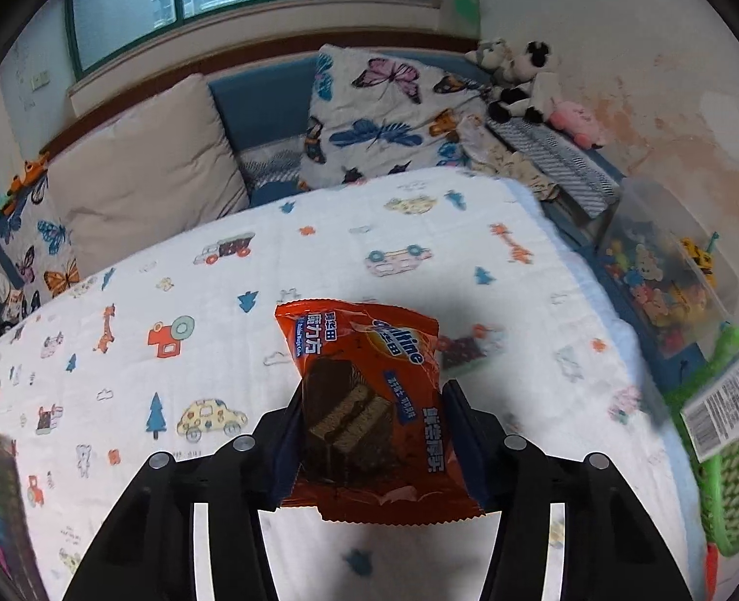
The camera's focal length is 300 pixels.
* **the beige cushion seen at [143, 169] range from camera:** 0.581 m
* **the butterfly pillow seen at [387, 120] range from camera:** 0.760 m
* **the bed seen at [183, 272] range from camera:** 0.227 m
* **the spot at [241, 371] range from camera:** 0.177 m
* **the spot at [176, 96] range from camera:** 0.545 m
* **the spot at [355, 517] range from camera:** 0.081 m
